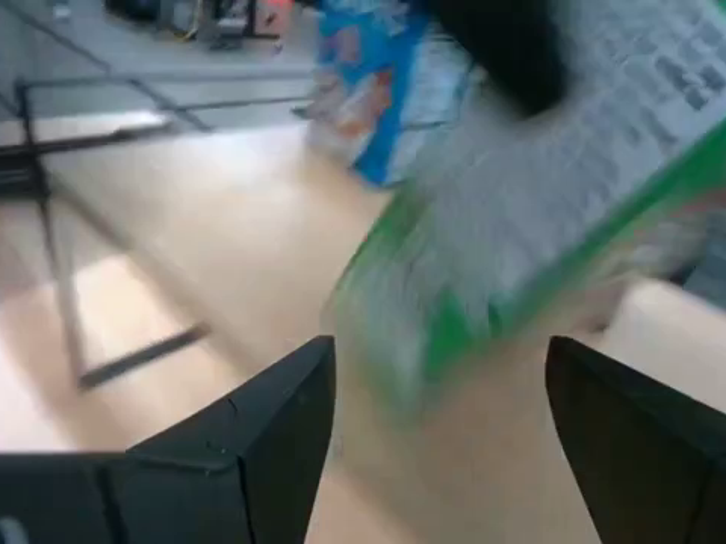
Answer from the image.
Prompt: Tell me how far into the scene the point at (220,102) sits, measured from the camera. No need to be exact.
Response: That's 329 centimeters.

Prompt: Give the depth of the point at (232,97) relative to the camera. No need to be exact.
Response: It's 339 centimeters away.

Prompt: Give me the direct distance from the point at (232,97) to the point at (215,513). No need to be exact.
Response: My estimate is 366 centimeters.

